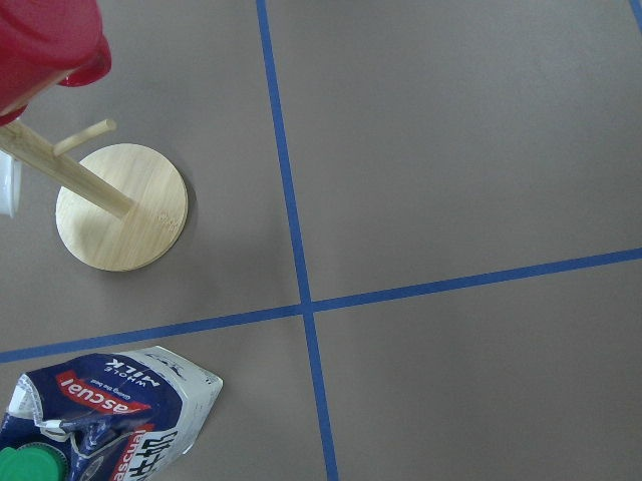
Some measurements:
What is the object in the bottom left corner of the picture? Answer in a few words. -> A crumpled milk pouch
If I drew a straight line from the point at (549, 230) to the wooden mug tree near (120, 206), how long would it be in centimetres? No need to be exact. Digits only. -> 41
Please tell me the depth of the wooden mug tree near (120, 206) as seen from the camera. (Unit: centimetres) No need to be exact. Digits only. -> 43
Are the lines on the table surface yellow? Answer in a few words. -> No, they are blue
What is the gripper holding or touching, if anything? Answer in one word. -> Nothing
